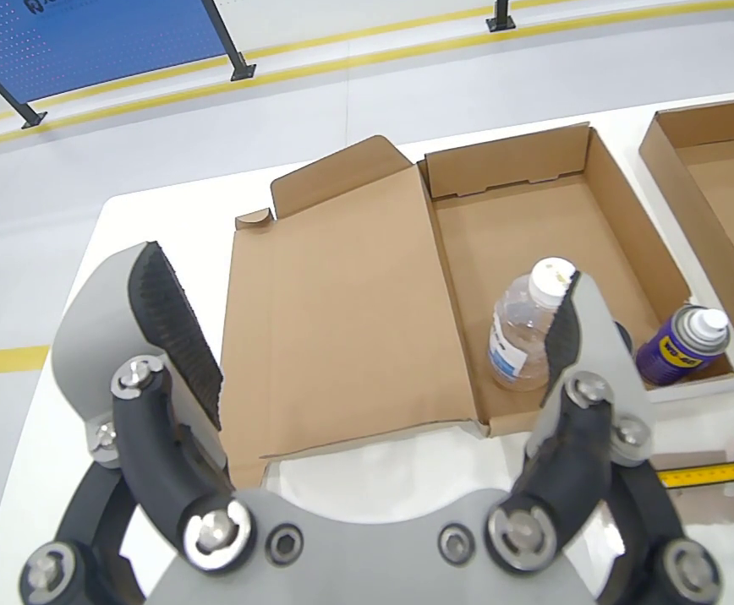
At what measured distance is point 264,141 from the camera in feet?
6.283

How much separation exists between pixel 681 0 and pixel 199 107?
270.1cm

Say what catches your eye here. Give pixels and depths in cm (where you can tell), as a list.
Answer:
- clear bottle (519, 335)
- blue spray can (679, 346): 31.2 cm

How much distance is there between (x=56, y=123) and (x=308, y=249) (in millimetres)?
2832

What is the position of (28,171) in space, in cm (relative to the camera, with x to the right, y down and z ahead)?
(-187.7, -71.4, 216.1)

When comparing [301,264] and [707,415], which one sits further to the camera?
[301,264]

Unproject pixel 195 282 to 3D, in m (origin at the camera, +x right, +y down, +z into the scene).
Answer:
(-0.228, -0.027, 0.547)

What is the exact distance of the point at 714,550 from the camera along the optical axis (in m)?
0.320

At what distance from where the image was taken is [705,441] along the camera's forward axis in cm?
35.2

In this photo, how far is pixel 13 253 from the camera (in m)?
1.850

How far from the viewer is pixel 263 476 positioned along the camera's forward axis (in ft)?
1.383

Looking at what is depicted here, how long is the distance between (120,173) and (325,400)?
2112mm

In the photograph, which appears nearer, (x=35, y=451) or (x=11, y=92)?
(x=35, y=451)

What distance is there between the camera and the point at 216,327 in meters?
0.506

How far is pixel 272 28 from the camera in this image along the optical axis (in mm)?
2075

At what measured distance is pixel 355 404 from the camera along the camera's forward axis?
0.393m

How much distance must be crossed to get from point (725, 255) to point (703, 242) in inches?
1.41

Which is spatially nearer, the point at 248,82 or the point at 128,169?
the point at 128,169
